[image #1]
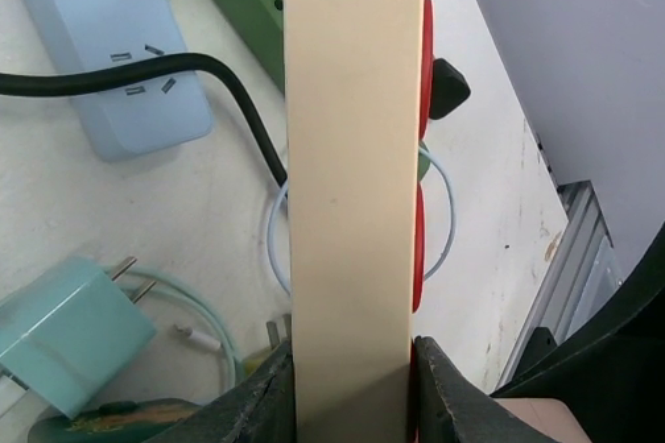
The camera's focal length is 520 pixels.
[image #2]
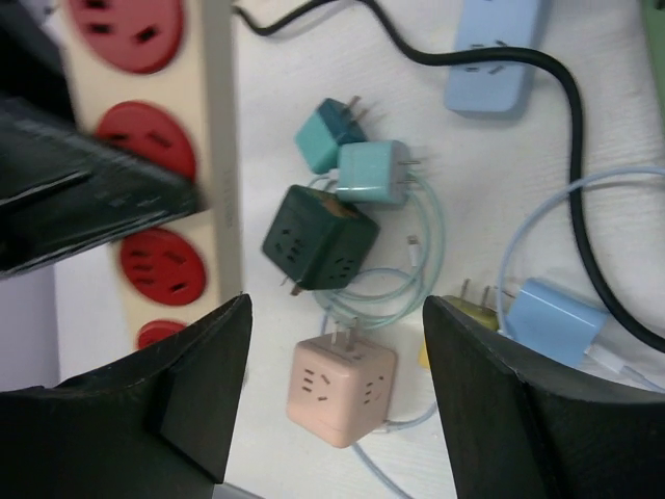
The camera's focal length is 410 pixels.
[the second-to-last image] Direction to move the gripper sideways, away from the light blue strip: right.
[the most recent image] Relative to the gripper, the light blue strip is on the right.
